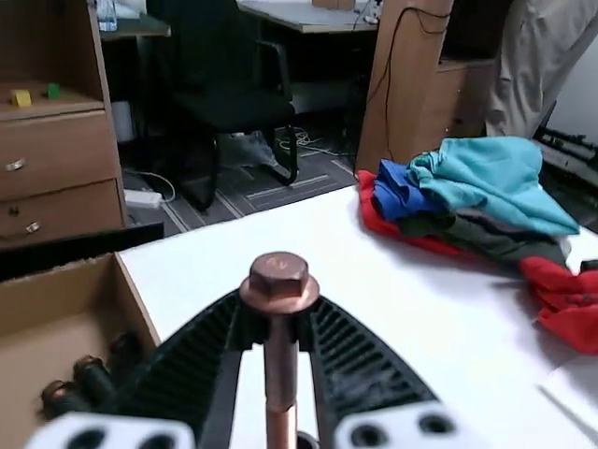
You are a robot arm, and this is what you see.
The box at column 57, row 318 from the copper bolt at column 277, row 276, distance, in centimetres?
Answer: 31.7
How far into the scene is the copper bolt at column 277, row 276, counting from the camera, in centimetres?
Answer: 11.8
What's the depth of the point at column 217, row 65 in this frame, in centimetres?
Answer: 207.4
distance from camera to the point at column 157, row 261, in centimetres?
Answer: 44.0
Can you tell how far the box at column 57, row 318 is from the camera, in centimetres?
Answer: 35.7
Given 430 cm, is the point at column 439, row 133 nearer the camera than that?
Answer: Yes.
